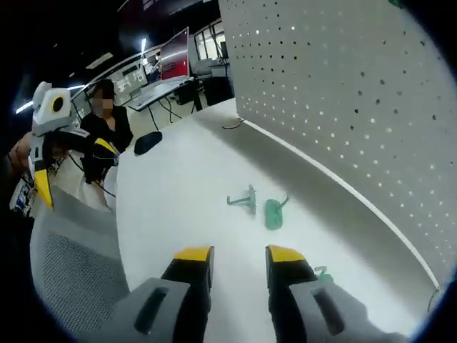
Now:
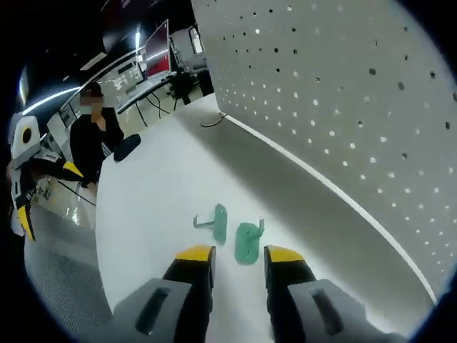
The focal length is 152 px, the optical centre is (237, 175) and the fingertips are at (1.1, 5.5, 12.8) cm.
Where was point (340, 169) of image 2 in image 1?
[351, 170]
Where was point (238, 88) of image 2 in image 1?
[260, 98]
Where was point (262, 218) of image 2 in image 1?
[287, 198]
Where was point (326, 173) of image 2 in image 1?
[339, 173]
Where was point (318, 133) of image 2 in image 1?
[325, 136]
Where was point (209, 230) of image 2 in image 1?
[242, 206]
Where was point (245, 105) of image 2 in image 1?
[265, 113]
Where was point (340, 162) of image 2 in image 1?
[351, 164]
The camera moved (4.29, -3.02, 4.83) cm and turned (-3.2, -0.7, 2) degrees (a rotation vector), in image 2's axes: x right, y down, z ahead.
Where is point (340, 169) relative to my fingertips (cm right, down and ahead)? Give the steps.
In image 1: (351, 170)
Lens distortion: too large to triangulate
Estimated depth: about 14.5 cm
Right of the camera: about 11.8 cm
Down from the camera: about -0.7 cm
Offset = (right, down, depth) - fingertips = (11.8, -0.7, 14.5) - (1.1, 5.5, 12.8) = (10.7, -6.2, 1.7) cm
Between the fingers? no
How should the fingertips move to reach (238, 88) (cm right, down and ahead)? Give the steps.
In image 1: (260, 98)
Lens distortion: too large to triangulate
Estimated depth: about 22.2 cm
Right of the camera: about 0.2 cm
Down from the camera: about -14.4 cm
Offset = (right, down, depth) - fingertips = (0.2, -14.4, 22.2) - (1.1, 5.5, 12.8) = (-0.9, -19.9, 9.4) cm
Between the fingers? no
